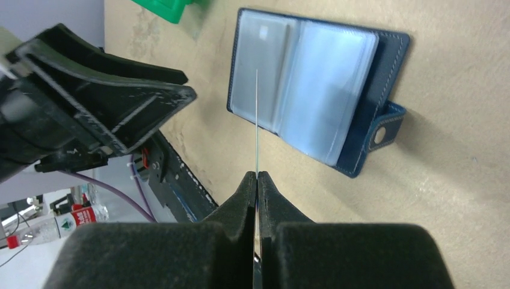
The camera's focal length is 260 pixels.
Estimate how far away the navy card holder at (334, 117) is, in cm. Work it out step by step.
Real span ≈ 9.9 cm
Edge pixels: (307, 154), (328, 22)
Apparent span = √((328 − 307)² + (154 − 22)²) = 134 px
Distance from the camera = focal length × real span / apparent span = 260 × 9.9 / 134 = 19.2 cm
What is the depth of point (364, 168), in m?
0.195
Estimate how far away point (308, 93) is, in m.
0.203
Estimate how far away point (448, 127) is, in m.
0.153
